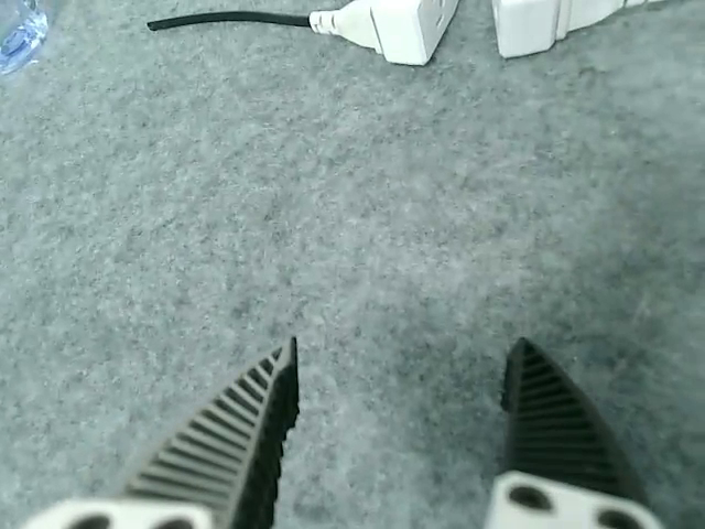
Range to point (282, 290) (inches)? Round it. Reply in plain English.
The camera sees point (282, 290) at a depth of 7 inches.

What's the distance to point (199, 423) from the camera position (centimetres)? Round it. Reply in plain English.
Point (199, 423) sits 9 centimetres from the camera.

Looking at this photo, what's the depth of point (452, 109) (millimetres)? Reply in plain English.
The distance between the lens and point (452, 109) is 168 millimetres.

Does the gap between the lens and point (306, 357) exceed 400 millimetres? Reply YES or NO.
NO.

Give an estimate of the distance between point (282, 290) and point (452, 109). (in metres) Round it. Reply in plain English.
Measured in 3D, the distance from point (282, 290) to point (452, 109) is 0.08 metres.

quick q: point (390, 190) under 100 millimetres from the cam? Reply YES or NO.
NO.

